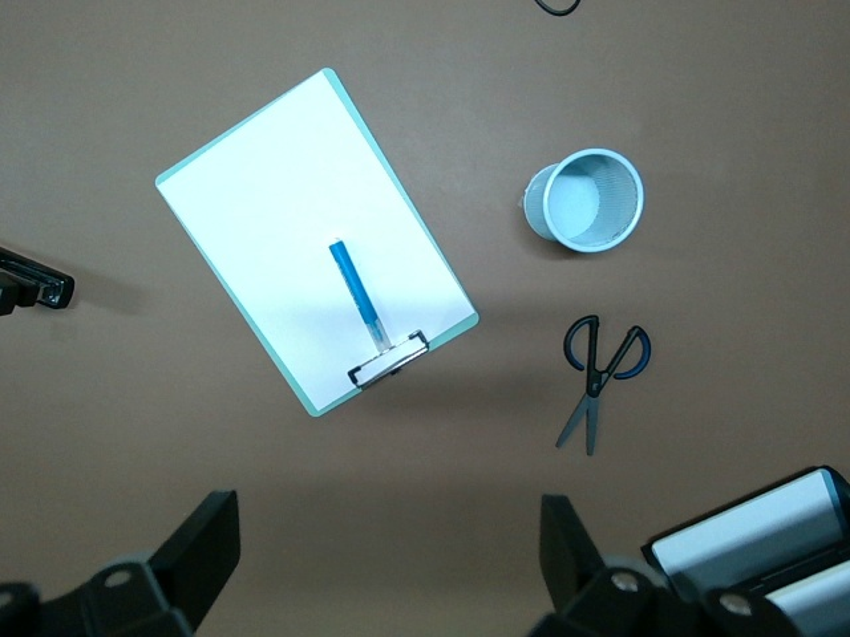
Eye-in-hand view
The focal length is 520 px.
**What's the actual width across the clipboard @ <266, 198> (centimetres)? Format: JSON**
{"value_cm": 22.2}

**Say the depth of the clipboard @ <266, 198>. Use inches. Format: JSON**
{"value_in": 21.4}

